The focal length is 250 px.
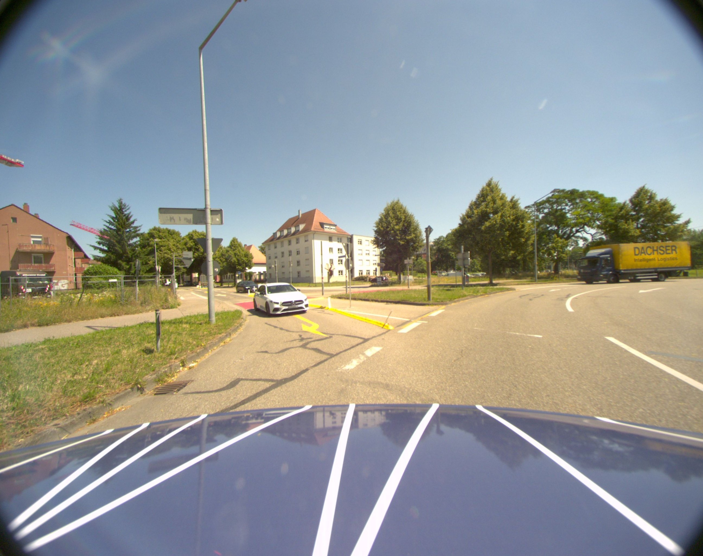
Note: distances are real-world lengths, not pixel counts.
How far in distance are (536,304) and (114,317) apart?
1895 cm

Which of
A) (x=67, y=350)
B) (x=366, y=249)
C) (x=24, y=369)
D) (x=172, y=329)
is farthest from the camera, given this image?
(x=366, y=249)

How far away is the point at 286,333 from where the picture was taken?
25.4ft

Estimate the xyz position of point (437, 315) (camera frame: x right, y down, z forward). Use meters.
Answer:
(3.12, 1.27, 9.14)

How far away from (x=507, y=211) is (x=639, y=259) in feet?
37.6

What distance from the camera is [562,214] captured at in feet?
131

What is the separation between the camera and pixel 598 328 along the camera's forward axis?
237 inches

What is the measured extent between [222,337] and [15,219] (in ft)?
172

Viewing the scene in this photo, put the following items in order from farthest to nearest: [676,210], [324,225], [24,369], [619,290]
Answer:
[324,225], [676,210], [619,290], [24,369]

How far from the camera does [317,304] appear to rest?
15.0m

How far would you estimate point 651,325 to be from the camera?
19.6 feet

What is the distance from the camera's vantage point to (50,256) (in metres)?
39.5

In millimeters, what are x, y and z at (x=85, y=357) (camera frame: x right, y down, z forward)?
(-5887, 1676, 5434)

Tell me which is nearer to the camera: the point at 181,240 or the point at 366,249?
the point at 366,249

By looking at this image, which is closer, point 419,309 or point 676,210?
point 419,309

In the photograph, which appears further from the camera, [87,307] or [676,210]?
[676,210]

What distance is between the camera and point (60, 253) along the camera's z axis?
37.1 metres

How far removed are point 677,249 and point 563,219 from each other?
20.1 m

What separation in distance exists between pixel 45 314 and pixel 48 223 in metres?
42.9

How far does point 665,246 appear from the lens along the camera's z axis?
22152 mm

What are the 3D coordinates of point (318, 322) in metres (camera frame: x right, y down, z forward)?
(-1.29, 1.57, 9.23)

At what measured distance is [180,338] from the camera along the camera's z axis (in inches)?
268

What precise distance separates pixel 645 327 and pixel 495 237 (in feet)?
73.2
